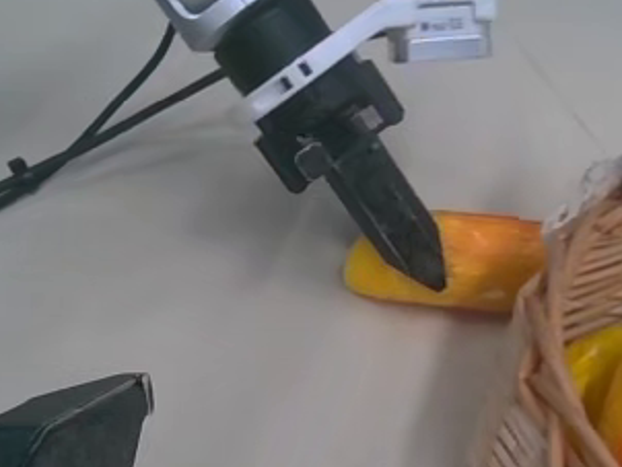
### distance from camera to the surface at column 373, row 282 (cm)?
around 35.7 cm

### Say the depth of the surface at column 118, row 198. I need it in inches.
around 16.7 in

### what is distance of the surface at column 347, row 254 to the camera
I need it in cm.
around 39.9 cm

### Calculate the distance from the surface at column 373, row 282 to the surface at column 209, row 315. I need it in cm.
around 7.6 cm

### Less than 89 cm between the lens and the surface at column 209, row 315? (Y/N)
Y

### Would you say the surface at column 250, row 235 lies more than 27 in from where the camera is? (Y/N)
N

